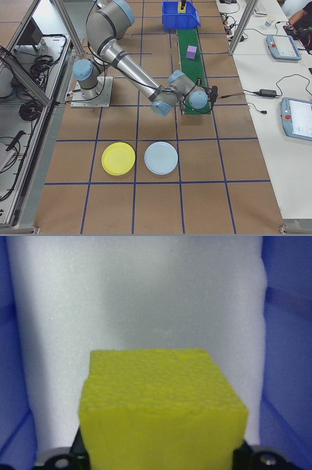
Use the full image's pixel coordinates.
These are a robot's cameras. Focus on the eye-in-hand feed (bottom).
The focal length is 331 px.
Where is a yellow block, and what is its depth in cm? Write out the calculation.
Position in the image: (162, 413)
Edge pixels: (79, 414), (247, 414)
Apparent span = 247 - 79 = 168 px
Physical span ≈ 5.8 cm
Distance from the camera = focal length * physical span / apparent span = 331 * 5.8 / 168 = 11.4 cm
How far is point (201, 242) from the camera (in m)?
0.217
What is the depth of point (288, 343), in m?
0.196
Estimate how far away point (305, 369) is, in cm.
17.8
